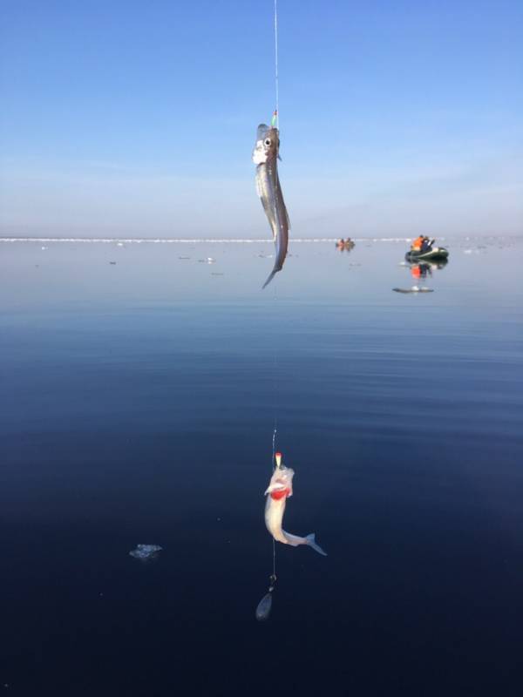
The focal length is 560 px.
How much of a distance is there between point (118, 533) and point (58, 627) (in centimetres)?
125

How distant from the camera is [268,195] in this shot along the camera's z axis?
444cm

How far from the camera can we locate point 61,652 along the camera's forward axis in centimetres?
401

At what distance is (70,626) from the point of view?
4.24 metres

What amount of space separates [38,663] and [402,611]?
2.69 metres

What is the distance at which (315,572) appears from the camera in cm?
489

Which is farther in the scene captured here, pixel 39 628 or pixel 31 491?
pixel 31 491

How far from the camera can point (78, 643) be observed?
161 inches

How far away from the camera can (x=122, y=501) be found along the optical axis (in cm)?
604

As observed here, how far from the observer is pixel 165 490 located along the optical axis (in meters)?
6.28

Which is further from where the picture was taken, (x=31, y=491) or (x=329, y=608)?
(x=31, y=491)

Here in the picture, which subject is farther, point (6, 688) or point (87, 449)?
point (87, 449)

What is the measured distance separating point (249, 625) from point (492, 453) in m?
4.33

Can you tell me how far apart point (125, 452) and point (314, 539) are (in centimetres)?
307

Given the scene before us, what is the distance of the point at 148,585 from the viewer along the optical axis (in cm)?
470

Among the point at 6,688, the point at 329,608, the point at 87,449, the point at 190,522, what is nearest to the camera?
the point at 6,688

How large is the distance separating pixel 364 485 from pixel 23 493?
3.77m

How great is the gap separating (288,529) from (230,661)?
1.71 metres

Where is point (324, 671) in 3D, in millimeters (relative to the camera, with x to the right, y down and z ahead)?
(433, 2215, 3863)

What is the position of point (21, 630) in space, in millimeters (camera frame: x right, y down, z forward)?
(-1790, 2102, 4199)

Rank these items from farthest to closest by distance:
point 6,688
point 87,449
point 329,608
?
1. point 87,449
2. point 329,608
3. point 6,688

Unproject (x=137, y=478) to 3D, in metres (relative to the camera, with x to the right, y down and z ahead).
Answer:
(-1.44, 1.51, 6.53)

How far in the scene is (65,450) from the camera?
7285 mm
